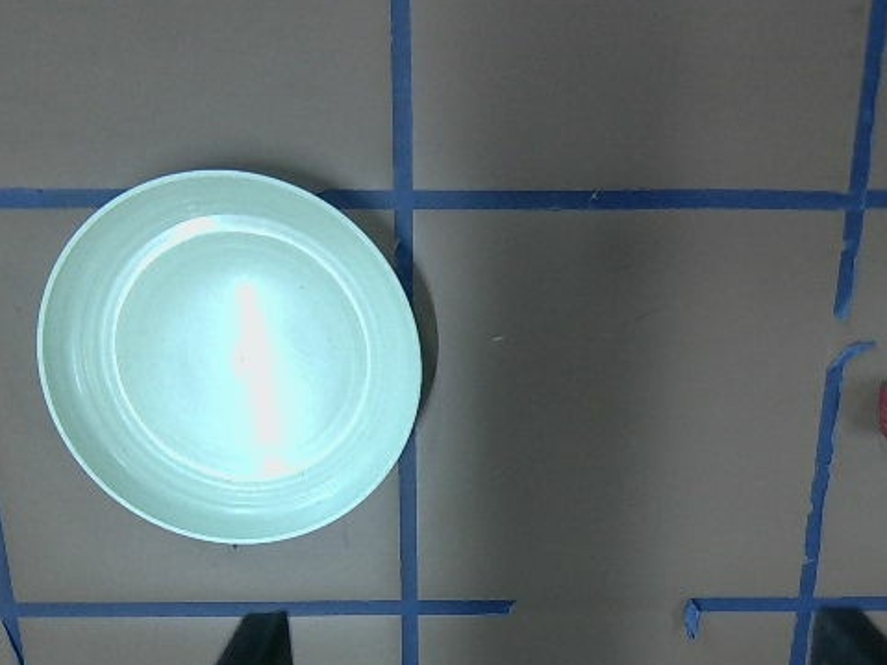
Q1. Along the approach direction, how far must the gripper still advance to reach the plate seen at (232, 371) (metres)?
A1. 0.314

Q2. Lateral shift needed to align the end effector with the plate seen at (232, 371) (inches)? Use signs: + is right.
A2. -6.2

